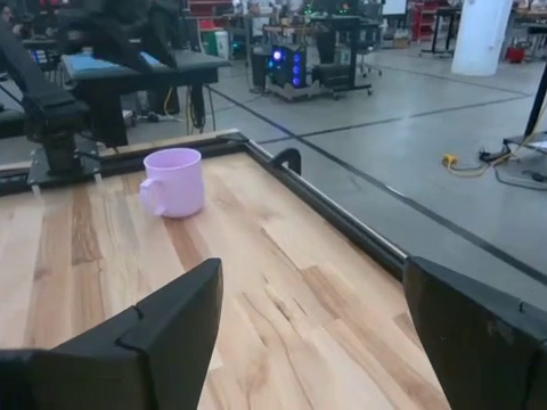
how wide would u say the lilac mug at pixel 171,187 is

Roughly 9.1 centimetres.

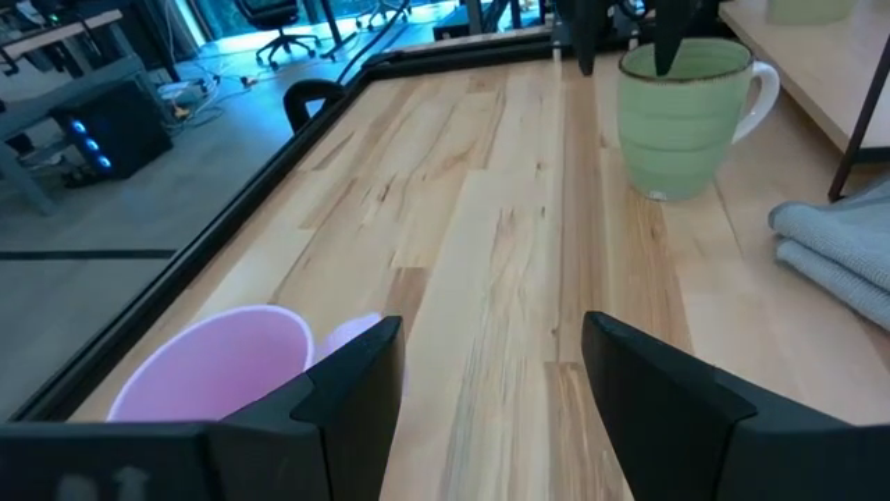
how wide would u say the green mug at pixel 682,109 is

Roughly 11.3 centimetres.

